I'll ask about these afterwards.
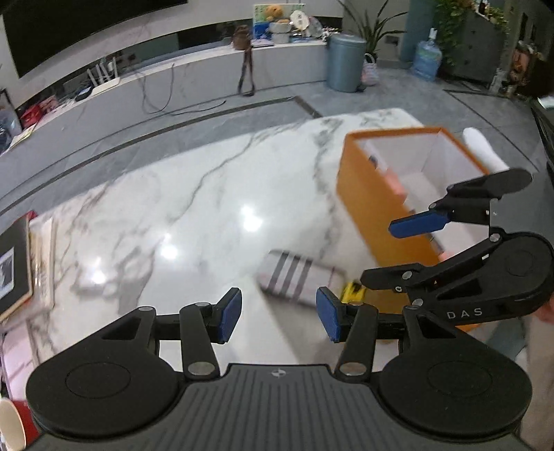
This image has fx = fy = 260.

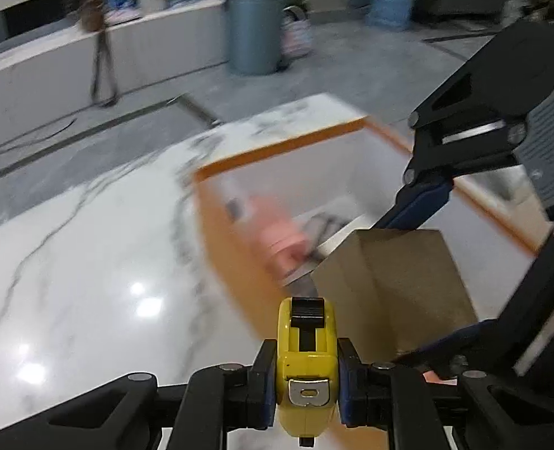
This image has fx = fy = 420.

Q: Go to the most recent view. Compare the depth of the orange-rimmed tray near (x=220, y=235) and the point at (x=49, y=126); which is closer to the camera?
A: I'd say the orange-rimmed tray near (x=220, y=235).
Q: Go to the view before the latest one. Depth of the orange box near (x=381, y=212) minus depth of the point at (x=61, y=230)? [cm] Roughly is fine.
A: Just about -8cm.
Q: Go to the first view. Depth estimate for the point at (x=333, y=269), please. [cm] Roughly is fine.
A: 31cm or so.
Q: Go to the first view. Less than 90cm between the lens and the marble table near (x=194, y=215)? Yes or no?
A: Yes.
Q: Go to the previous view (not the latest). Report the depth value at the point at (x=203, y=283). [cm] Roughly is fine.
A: About 33cm.
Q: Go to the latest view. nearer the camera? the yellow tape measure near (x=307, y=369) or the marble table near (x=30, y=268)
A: The yellow tape measure is closer to the camera.
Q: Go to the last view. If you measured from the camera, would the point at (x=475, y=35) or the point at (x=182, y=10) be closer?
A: The point at (x=182, y=10) is the nearer one.
